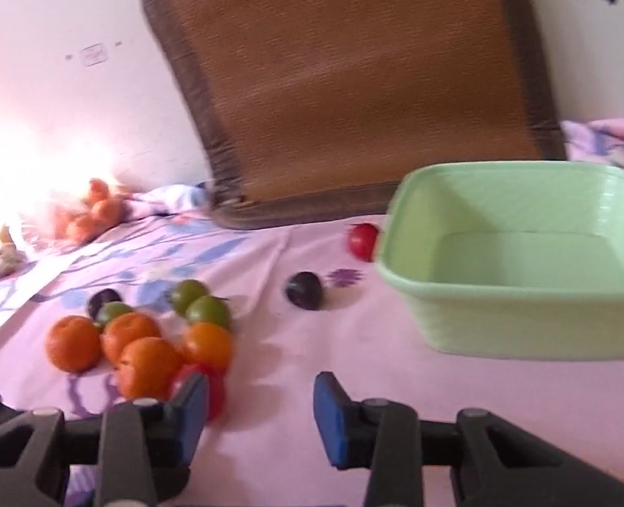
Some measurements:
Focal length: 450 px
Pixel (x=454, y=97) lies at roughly 0.408 metres from the camera.
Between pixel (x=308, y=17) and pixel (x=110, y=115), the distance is 0.268 metres.
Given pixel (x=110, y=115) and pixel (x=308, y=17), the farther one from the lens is pixel (x=110, y=115).
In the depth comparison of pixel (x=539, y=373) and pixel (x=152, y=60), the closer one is pixel (x=539, y=373).
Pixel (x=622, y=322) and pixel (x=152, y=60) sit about 0.494 metres from each other.
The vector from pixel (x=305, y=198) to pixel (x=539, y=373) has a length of 0.288 metres.
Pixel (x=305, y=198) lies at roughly 0.434 metres from the camera.
